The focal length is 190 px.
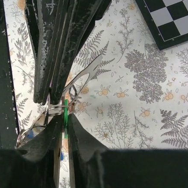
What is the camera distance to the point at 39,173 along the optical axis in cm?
5.0

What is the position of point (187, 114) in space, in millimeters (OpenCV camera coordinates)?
(184, 40, 403)

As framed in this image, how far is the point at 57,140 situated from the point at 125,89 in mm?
317

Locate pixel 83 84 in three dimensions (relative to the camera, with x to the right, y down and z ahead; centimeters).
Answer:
(-2.3, -2.0, 40.5)

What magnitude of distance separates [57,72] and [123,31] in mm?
365

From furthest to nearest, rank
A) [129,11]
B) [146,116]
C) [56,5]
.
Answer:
1. [129,11]
2. [146,116]
3. [56,5]

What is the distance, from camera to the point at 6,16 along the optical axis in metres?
0.436

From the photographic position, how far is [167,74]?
417 mm

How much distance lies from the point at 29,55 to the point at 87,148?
385 mm

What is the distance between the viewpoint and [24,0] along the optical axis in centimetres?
44.5

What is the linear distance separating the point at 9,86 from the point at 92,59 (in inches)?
7.76

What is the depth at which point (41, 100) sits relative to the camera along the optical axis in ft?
0.357

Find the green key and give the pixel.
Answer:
[65, 112]

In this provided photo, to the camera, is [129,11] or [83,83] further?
[129,11]

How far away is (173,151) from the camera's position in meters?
0.037

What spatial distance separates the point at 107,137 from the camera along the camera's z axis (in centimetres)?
39.0

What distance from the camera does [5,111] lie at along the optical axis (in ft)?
1.284

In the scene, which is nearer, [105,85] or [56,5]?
[56,5]
